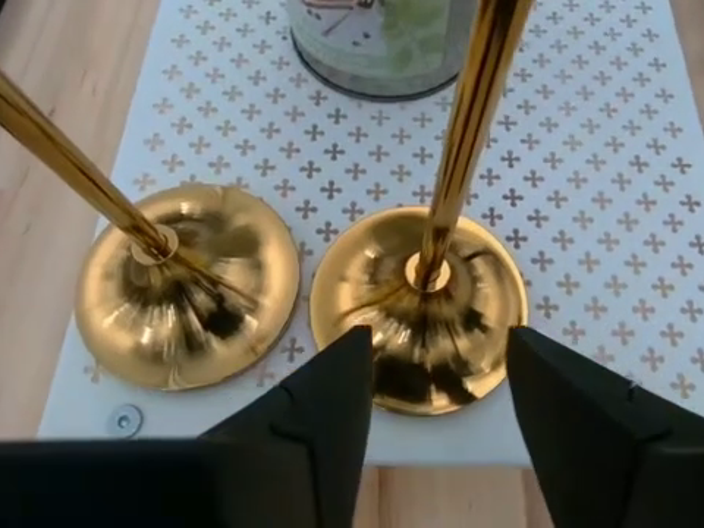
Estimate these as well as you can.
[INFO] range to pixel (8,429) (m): 0.277
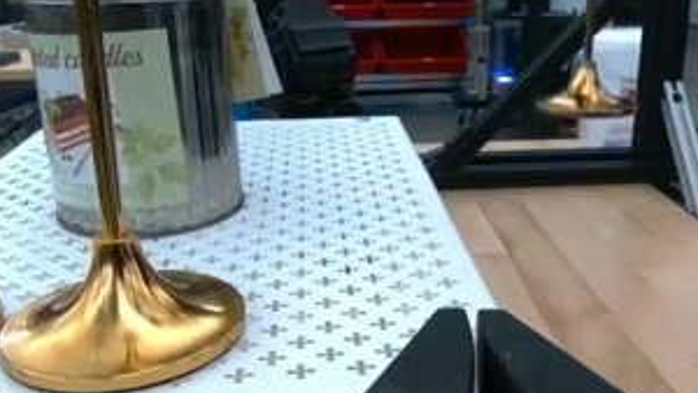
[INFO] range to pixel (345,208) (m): 0.322
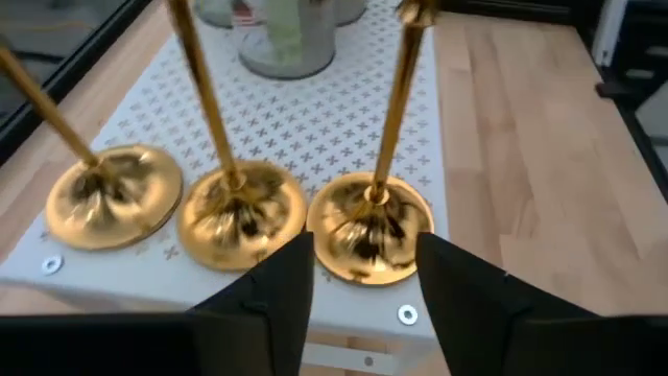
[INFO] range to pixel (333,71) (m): 0.258
